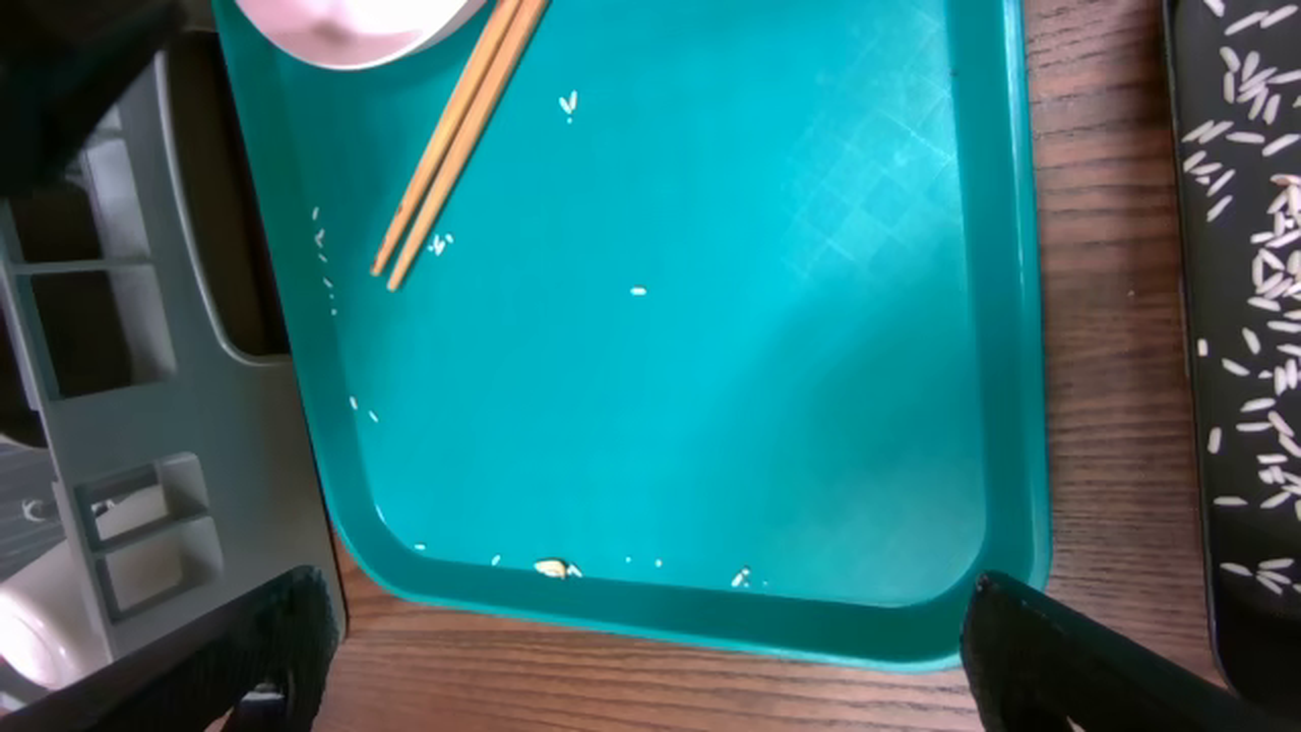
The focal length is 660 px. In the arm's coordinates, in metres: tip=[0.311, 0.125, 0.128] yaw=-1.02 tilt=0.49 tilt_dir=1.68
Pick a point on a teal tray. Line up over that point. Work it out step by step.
Teal tray: at (769, 417)
Going straight down, the gripper lands at: (826, 388)
Gap right in the picture ~ -0.018 m
Gap up in the picture ~ -0.012 m
Picture right, in the arm's axes = (cos(yaw), sin(yaw)) = (cos(-1.02), sin(-1.02)) = (0.523, -0.852)
Picture up, in the arm's axes = (-sin(yaw), cos(yaw)) = (0.852, 0.523)
Move = gap right * picture right + gap up * picture up = -0.018 * (0.523, -0.852) + (-0.012) * (0.852, 0.523) = (-0.020, 0.009) m
Goal = tip + move = (0.311, 0.125) + (-0.020, 0.009) = (0.291, 0.134) m
Distance to move = sqrt((-0.020)**2 + 0.009**2) = 0.022 m
Lined up before the move (within 0.02 m)? 0.022 >= 0.02, so no
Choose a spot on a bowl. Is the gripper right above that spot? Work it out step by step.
Bowl: at (340, 33)
Going straight down, the gripper lands at: (826, 388)
Gap right in the picture ~ -0.194 m
Gap up in the picture ~ 0.124 m
Picture right, in the arm's axes = (cos(yaw), sin(yaw)) = (cos(-1.02), sin(-1.02)) = (0.523, -0.852)
Picture up, in the arm's axes = (-sin(yaw), cos(yaw)) = (0.852, 0.523)
Move = gap right * picture right + gap up * picture up = -0.194 * (0.523, -0.852) + 0.124 * (0.852, 0.523) = (0.004, 0.230) m
Goal = tip + move = (0.311, 0.125) + (0.004, 0.230) = (0.315, 0.355) m
Distance to move = sqrt(0.004**2 + 0.230**2) = 0.230 m
Lined up (within 0.02 m)? 0.230 >= 0.02, so no
